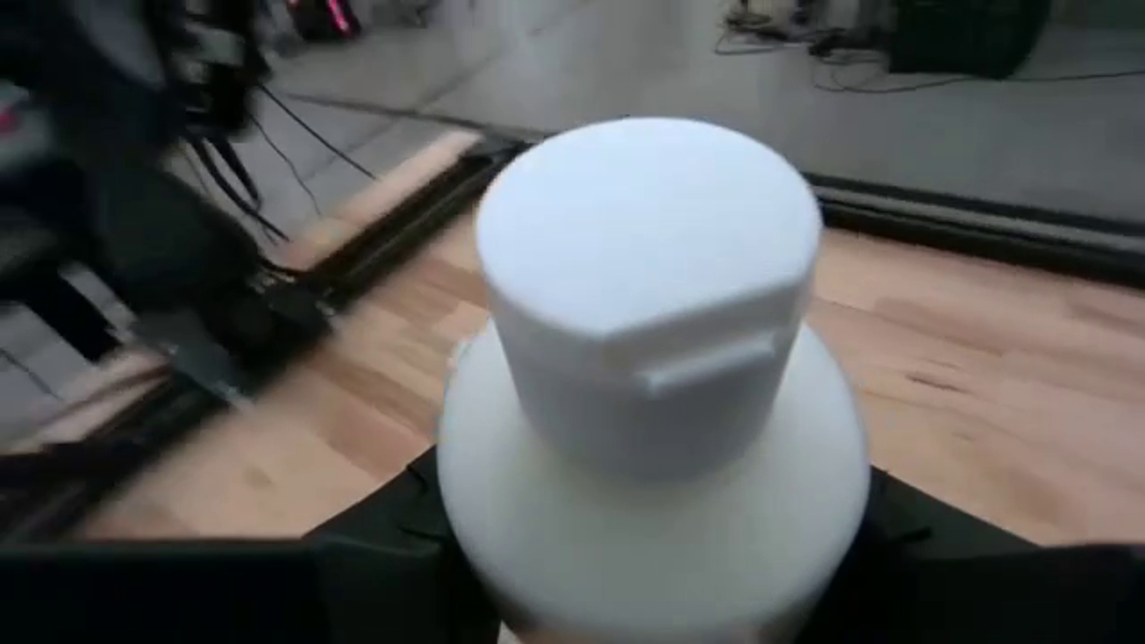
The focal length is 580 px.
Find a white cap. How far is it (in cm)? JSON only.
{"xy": [650, 224], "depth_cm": 4.3}
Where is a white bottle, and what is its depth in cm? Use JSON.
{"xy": [653, 471], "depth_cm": 5.1}
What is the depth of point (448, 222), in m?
0.650
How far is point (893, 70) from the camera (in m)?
2.590
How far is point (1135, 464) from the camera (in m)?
0.329
